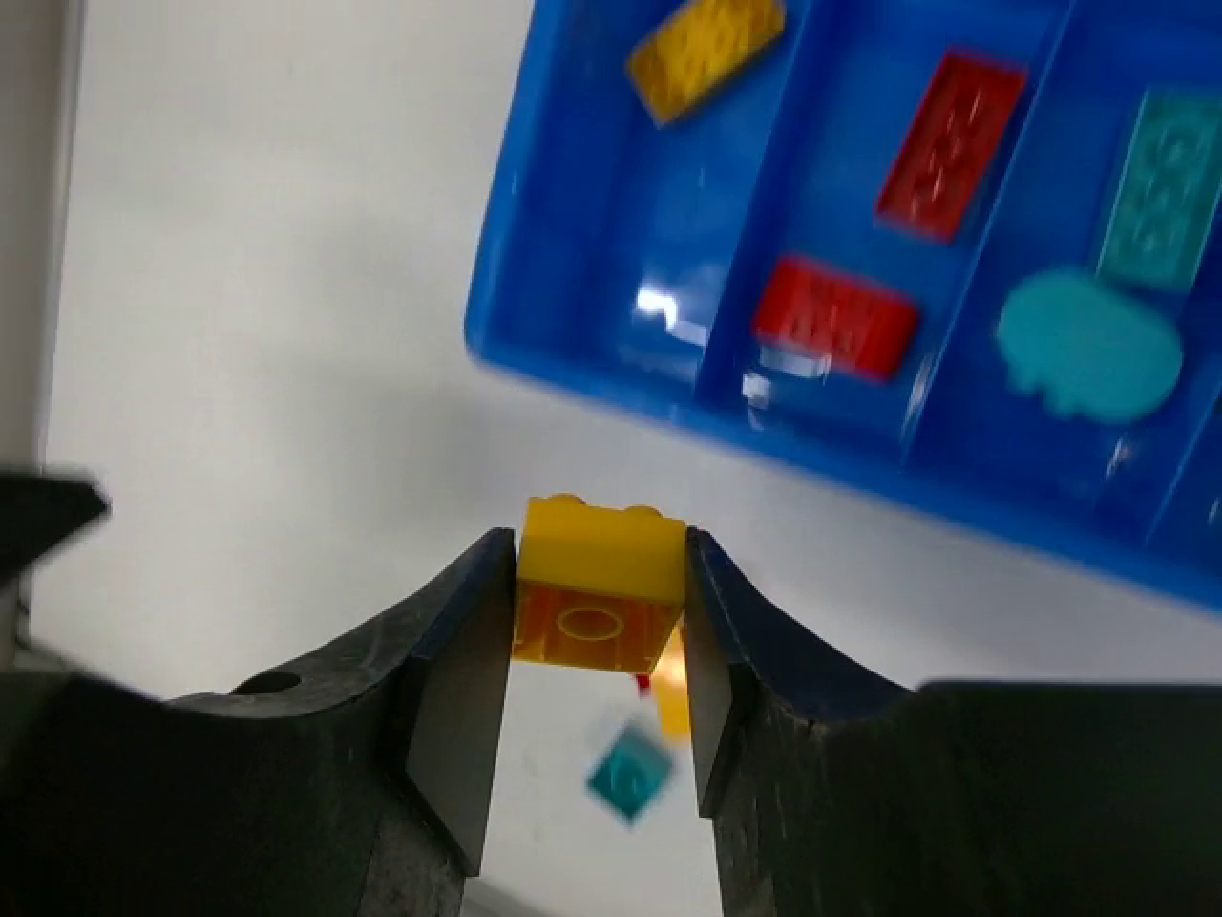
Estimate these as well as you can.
If the robot picked up the yellow lego located at (600, 572) and carried it to the red lego located at (816, 310), would that object end up farther from the camera or closer to it than where it started?
=> farther
Is the red lego located at (816, 310) over 0.05 m wide?
=> no
To get to the red lego located at (816, 310) in this view, which way must the yellow lego located at (600, 572) slide, left or right?
=> right
If the robot picked up the yellow lego located at (600, 572), which way would it have to carry it in the image to reach the red lego located at (816, 310), down or up?
=> up
